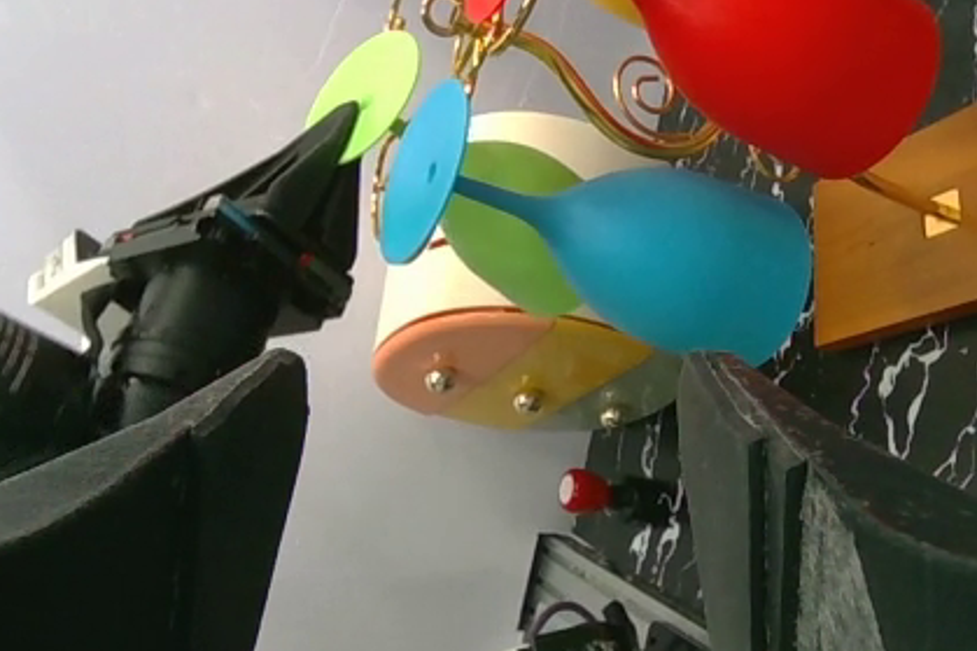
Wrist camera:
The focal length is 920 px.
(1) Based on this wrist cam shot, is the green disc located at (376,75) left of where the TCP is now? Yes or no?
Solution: Yes
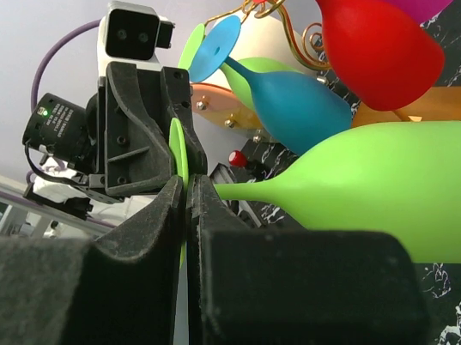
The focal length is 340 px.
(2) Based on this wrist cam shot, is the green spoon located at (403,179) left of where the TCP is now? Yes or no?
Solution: No
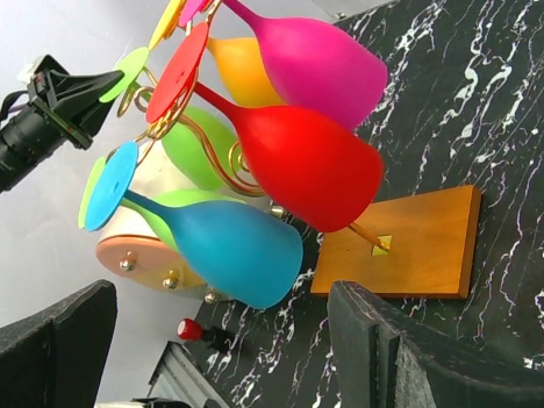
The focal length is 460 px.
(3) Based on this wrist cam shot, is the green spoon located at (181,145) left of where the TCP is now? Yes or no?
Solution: Yes
